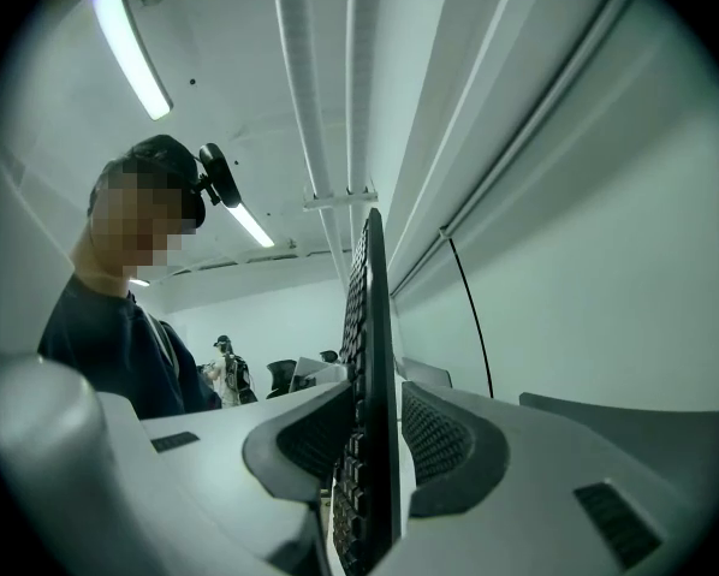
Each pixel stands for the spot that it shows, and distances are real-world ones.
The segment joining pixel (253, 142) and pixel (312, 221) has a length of 50.3 in.
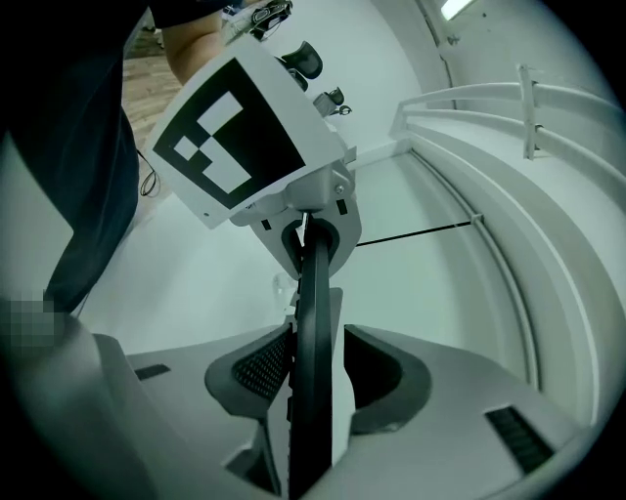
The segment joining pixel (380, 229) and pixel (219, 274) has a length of 38.8 in.
